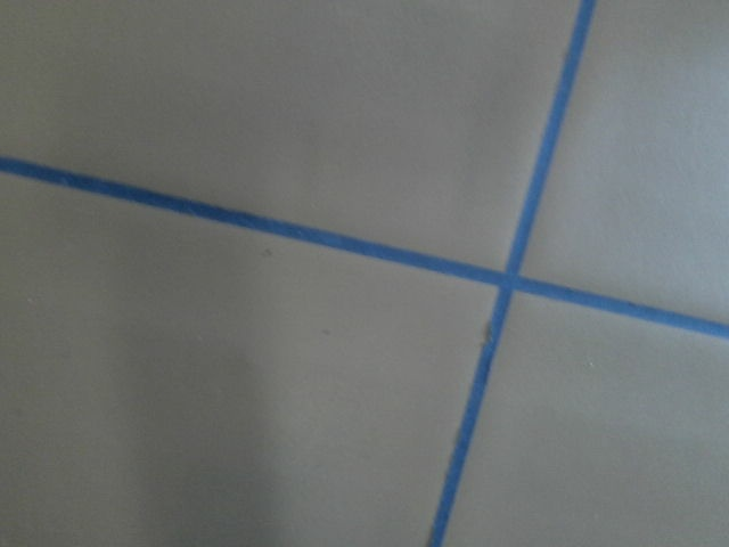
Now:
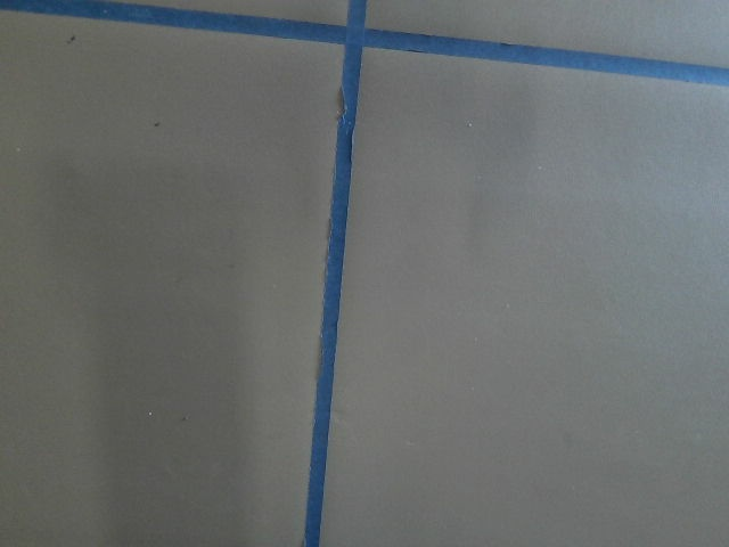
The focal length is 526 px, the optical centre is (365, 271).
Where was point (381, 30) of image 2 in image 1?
[531, 278]
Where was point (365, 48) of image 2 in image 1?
[514, 291]
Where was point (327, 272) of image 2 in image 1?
[449, 472]
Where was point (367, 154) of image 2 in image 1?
[501, 378]
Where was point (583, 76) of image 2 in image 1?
[691, 337]
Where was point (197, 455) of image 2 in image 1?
out of view
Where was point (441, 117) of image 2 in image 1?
[568, 356]
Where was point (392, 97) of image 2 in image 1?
[531, 334]
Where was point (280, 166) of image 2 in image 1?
[426, 380]
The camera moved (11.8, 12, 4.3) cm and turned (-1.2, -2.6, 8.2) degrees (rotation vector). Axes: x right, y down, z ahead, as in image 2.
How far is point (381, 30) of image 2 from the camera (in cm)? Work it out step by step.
Match in image 1: (531, 278)
Lens distortion: small
Corrected for the turn = (531, 278) rotated by (1.2, 2.6, -8.2) degrees = (556, 241)
Disparity in y = 241 - 30 = 211 px
Pixels from centre = 241 - 271 = -30 px
Depth = (focal length * move down - pixels from centre * move ahead) / disparity = (526 * 12 - (-30) * 4.3) / 211 = (6312 - (-129)) / 211 = 6441 / 211 = 30.5 cm
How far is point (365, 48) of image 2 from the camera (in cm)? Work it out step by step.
Match in image 1: (514, 291)
Lens distortion: small
Corrected for the turn = (514, 291) rotated by (1.2, 2.6, -8.2) degrees = (541, 257)
Disparity in y = 257 - 48 = 209 px
Pixels from centre = 257 - 271 = -14 px
Depth = (focal length * move down - pixels from centre * move ahead) / disparity = (526 * 12 - (-14) * 4.3) / 209 = (6312 - (-60.2)) / 209 = 6372.2 / 209 = 30.5 cm
